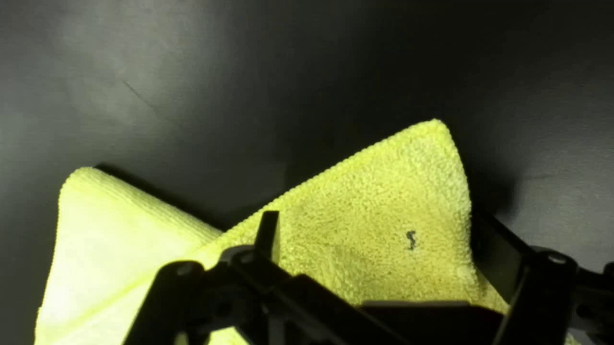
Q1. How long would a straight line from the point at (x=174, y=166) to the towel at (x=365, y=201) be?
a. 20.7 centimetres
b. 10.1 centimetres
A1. b

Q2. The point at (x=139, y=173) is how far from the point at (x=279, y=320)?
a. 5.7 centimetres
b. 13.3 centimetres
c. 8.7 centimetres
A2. b

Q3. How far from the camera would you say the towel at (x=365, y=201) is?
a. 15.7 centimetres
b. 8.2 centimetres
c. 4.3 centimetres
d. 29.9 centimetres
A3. a

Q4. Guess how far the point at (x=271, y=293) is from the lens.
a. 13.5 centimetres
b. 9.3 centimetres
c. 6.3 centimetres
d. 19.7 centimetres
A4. b

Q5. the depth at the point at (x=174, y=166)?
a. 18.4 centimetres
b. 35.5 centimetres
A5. a

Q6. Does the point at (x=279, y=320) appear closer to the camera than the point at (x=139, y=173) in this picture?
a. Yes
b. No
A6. a

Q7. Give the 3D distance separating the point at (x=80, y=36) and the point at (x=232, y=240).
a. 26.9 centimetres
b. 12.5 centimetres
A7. b

